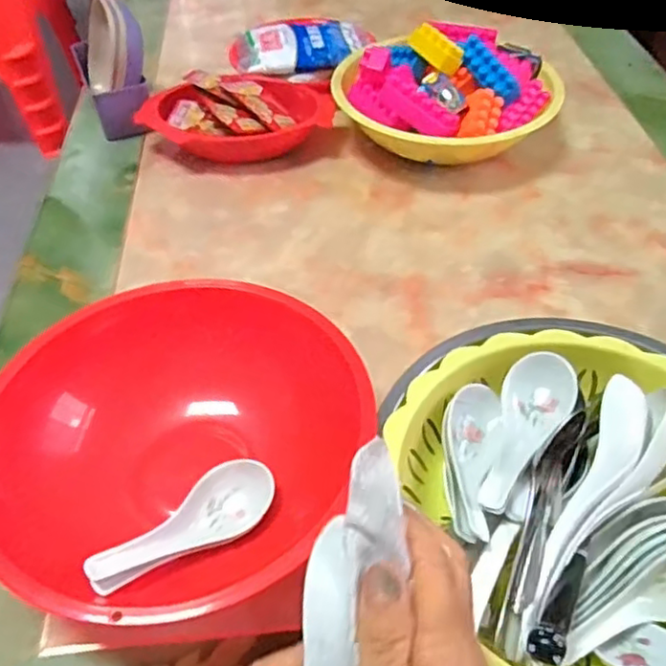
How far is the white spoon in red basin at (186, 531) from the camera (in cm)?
41.5
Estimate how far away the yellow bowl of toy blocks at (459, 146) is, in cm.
74.2
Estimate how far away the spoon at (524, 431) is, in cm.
42.1
